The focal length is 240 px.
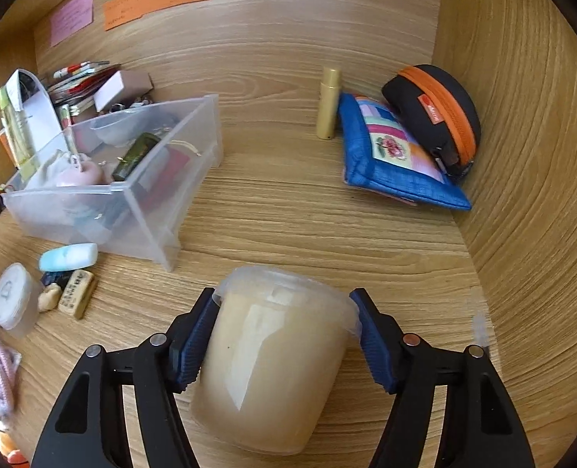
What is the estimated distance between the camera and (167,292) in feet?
0.472

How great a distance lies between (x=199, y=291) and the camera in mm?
147

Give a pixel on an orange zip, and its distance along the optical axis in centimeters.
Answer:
(452,114), 14.7 centimeters

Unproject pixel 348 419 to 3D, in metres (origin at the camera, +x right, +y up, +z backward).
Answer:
(0.033, -0.101, -0.097)

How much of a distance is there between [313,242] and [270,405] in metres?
0.130

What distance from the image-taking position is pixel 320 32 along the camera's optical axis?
8.93 inches

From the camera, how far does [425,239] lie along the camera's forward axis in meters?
0.190

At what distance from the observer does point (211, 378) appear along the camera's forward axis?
7.3cm

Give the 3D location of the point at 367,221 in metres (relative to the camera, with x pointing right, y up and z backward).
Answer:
(0.069, 0.011, -0.201)

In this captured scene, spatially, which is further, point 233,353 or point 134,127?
point 134,127

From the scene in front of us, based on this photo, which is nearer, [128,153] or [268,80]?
[128,153]

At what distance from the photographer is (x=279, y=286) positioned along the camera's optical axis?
0.082m

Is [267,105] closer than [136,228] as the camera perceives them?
No

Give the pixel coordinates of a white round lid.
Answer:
(10, 297)

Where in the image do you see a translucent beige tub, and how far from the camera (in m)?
(275, 358), 0.072 m

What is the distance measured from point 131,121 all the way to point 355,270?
290 millimetres

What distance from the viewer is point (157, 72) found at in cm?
27.0

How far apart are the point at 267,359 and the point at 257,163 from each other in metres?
0.220

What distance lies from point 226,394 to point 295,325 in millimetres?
37

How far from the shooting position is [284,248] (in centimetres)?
17.6
